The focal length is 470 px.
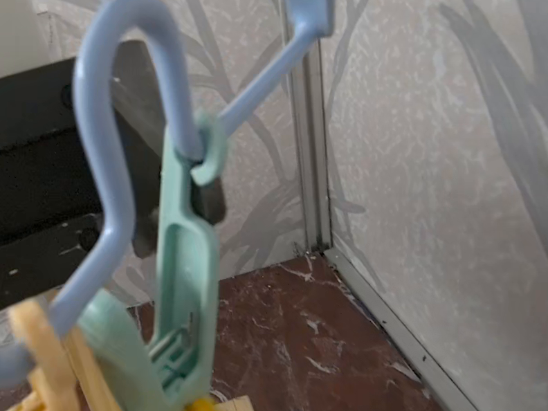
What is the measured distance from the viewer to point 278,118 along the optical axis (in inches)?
26.96

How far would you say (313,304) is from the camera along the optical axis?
2.111ft

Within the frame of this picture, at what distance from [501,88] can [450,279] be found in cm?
19.0

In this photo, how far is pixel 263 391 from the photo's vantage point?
0.534 metres

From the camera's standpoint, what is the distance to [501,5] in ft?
1.237

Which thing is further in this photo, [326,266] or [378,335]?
[326,266]

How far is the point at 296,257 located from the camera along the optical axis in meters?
0.722

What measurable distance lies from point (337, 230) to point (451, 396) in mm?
266

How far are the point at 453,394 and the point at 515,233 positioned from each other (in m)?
0.191

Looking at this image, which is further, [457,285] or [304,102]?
[304,102]

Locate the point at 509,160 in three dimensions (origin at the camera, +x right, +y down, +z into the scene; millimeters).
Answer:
(163, -31, 414)

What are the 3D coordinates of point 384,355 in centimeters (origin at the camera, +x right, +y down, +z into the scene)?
(11.0, 15.5, 57.1)

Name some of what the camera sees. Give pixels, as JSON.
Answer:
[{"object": "teal plastic peg", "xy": [174, 295]}]

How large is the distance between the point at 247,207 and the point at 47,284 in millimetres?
588

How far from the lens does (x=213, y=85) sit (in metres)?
0.633

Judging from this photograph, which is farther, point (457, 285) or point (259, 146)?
point (259, 146)

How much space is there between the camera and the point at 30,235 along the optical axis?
0.454 feet

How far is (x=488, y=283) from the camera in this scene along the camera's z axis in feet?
1.564
